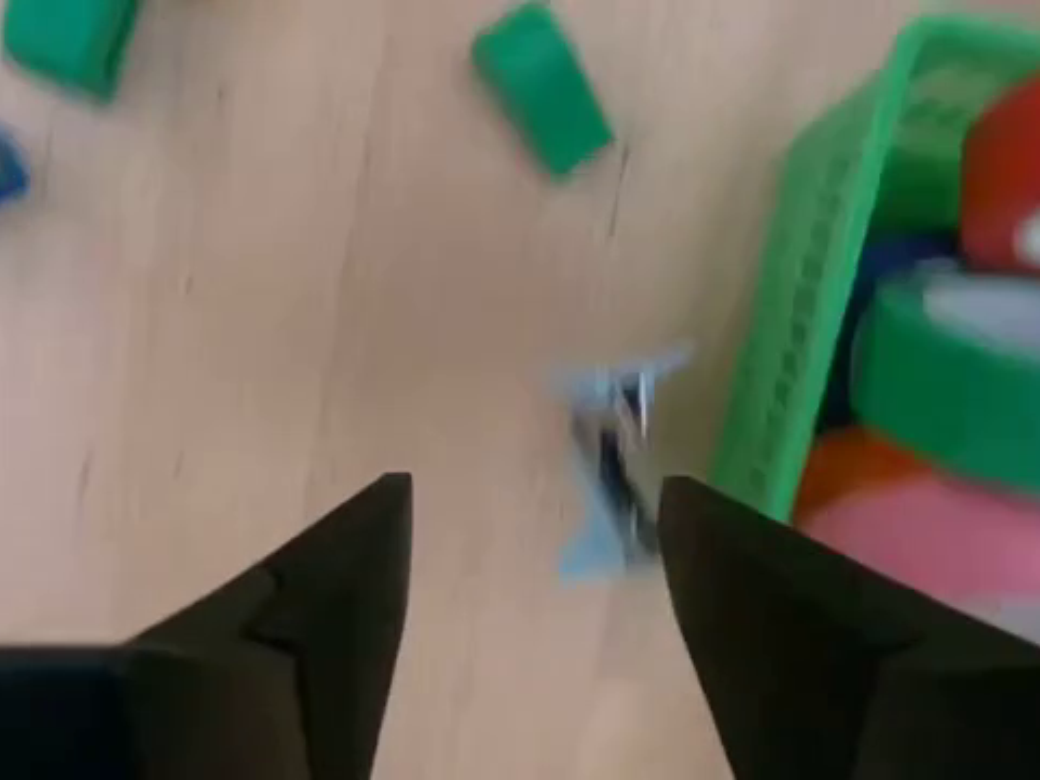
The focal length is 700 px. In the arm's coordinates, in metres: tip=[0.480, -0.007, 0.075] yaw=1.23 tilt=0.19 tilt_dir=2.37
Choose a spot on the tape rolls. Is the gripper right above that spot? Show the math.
Tape rolls: at (969, 391)
Where the gripper would land: (494, 401)
Offset right in the image ≈ 0.082 m
Offset up in the image ≈ 0.015 m
Image right, in the arm's axes = (cos(yaw), sin(yaw)) = (cos(1.23), sin(1.23)) = (0.334, 0.942)
Image up, in the arm's axes = (-sin(yaw), cos(yaw)) = (-0.942, 0.334)
Move = offset right × image right + offset up × image up = 0.082 × (0.334, 0.942) + 0.015 × (-0.942, 0.334) = (0.013, 0.082) m
New position = tip + move = (0.480, -0.007) + (0.013, 0.082) = (0.493, 0.075) m
Length of the move = √(0.013² + 0.082²) = 0.083 m
Lined up (within 0.02 m)? 0.083 ≥ 0.02, so no
